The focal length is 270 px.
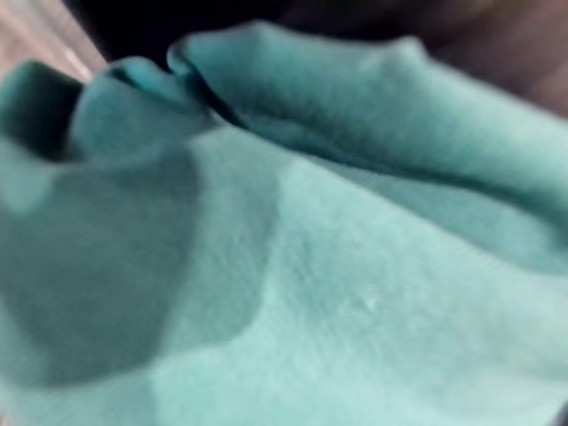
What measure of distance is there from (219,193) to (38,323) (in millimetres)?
56

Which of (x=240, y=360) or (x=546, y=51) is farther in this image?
(x=546, y=51)

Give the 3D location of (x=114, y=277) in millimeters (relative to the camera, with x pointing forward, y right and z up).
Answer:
(73, -47, -15)

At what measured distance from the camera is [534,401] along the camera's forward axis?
0.239 feet

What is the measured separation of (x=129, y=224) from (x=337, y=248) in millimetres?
58

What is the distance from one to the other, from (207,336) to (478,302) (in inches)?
2.87

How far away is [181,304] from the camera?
72mm

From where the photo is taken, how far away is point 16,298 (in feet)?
0.225

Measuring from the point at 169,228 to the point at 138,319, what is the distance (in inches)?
0.98

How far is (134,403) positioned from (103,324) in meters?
0.021

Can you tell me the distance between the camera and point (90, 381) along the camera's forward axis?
6.6 centimetres

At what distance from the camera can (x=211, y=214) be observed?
0.076 m

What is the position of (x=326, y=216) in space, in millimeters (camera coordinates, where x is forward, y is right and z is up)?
(70, 9, 2)

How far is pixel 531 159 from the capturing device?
0.251ft

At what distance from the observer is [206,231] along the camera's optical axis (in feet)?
0.246

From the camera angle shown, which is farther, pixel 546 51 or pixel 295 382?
pixel 546 51

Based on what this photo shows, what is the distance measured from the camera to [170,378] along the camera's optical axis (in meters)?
0.067

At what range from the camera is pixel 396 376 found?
0.070 metres

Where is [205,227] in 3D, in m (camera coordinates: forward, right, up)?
(0.075, -0.024, -0.001)
